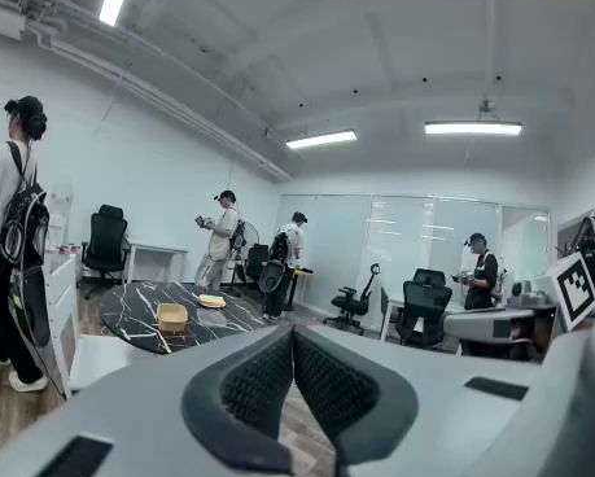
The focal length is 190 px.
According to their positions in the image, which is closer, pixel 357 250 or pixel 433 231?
pixel 433 231

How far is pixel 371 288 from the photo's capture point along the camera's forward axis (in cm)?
322.0

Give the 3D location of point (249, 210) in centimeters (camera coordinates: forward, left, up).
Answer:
(418.3, 105.2, 61.3)

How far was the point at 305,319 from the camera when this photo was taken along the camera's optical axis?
10.043 ft

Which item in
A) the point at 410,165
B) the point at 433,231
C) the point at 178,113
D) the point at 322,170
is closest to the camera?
the point at 178,113

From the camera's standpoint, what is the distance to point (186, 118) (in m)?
2.413

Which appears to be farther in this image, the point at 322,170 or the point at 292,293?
the point at 322,170

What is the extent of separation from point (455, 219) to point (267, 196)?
3.834m

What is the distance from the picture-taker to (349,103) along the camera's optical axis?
275.0 centimetres

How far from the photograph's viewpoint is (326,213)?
3.869 m

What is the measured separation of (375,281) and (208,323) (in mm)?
3001

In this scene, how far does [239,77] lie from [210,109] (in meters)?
0.779

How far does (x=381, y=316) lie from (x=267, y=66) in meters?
4.459

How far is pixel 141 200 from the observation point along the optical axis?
96.21 inches

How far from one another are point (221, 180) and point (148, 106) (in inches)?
71.76

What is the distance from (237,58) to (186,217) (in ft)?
9.016

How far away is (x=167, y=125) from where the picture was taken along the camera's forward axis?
2548mm

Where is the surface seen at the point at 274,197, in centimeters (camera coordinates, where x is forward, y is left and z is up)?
(475.5, 57.6, 101.6)

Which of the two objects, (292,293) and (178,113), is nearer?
(178,113)

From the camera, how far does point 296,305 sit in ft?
12.383

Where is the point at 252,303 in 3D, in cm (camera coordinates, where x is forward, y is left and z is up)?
(321.1, 77.0, -112.8)

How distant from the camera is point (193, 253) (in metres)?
3.271

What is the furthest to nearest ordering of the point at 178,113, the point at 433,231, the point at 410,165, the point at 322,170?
the point at 322,170, the point at 410,165, the point at 433,231, the point at 178,113
